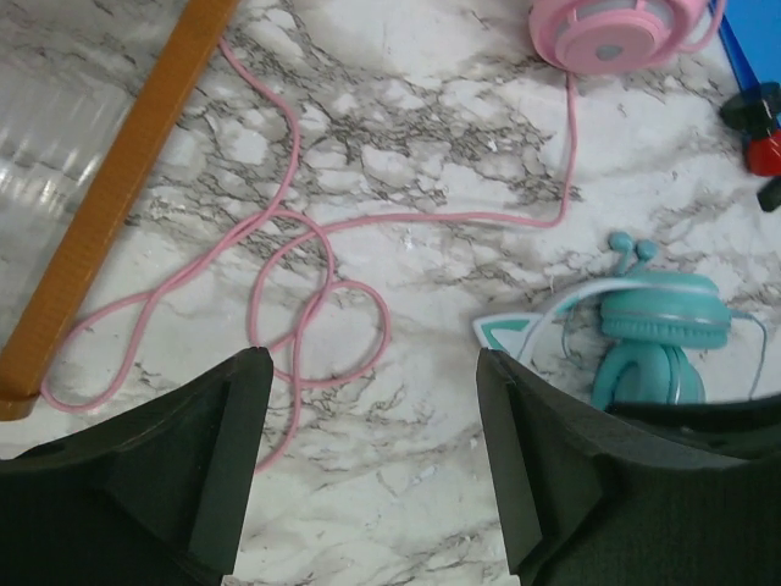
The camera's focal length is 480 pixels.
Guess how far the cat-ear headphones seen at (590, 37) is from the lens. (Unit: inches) Around 11.7in.
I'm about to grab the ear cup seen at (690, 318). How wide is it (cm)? Probably around 5.5cm.
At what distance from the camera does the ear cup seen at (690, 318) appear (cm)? Maybe 34.0cm.
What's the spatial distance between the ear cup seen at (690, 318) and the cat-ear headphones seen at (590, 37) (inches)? About 8.0in apart.
